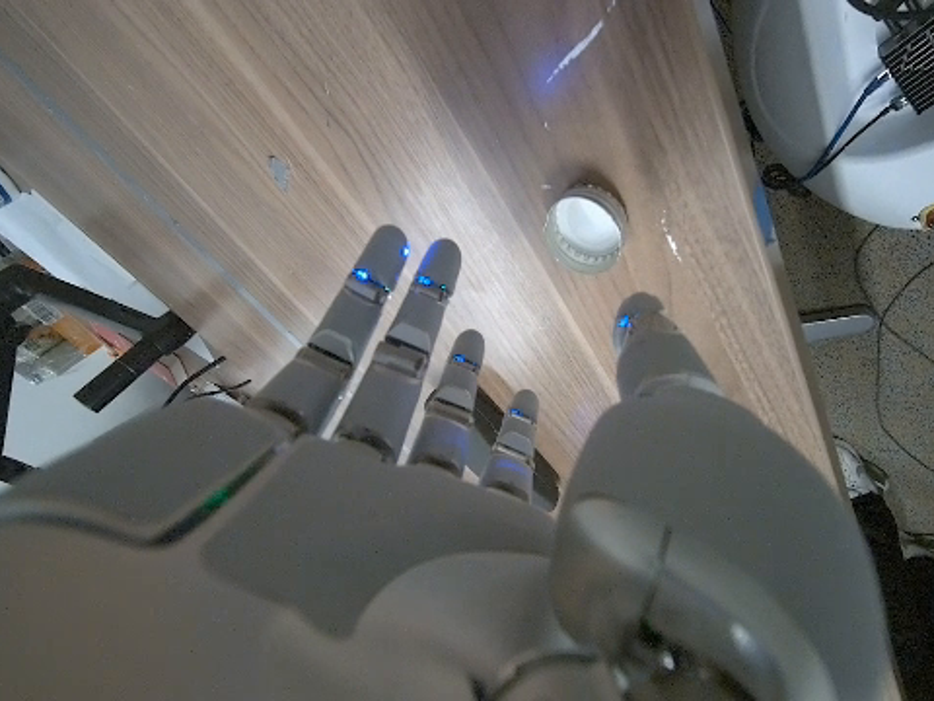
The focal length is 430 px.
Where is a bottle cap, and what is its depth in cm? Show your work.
Position in the image: (586, 222)
Edge pixels: (545, 228), (623, 228)
Size in pixels = 623 - 545 = 78 px
Physical size ~ 3.7 cm
Depth = focal length * physical size / size in pixels = 430 * 3.7 / 78 = 20.4 cm
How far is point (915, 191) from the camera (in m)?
0.573
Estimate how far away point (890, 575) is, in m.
1.332
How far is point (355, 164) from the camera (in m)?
0.256
